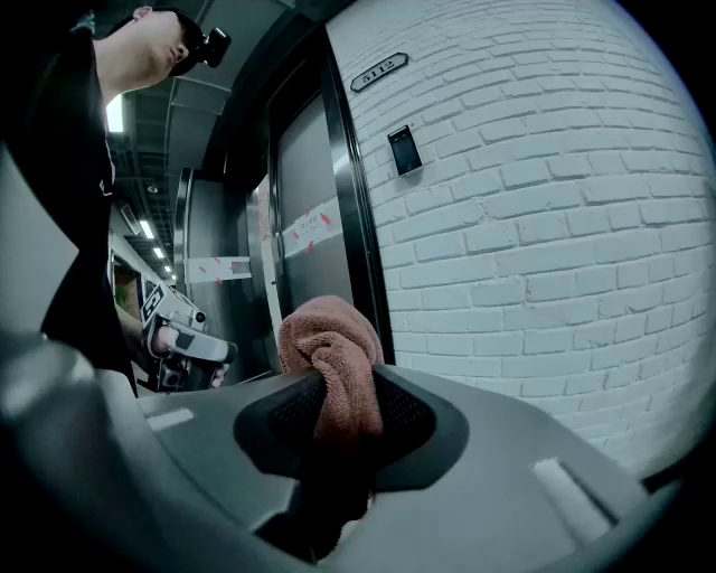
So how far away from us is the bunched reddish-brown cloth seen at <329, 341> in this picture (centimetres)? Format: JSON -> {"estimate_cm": 9.6}
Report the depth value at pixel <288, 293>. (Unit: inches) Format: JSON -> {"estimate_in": 47.6}
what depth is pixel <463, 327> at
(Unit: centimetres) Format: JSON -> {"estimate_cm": 37.4}
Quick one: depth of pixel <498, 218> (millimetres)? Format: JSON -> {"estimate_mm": 302}
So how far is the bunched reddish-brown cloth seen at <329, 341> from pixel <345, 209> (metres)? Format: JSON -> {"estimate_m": 0.496}
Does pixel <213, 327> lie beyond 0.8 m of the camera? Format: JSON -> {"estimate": true}
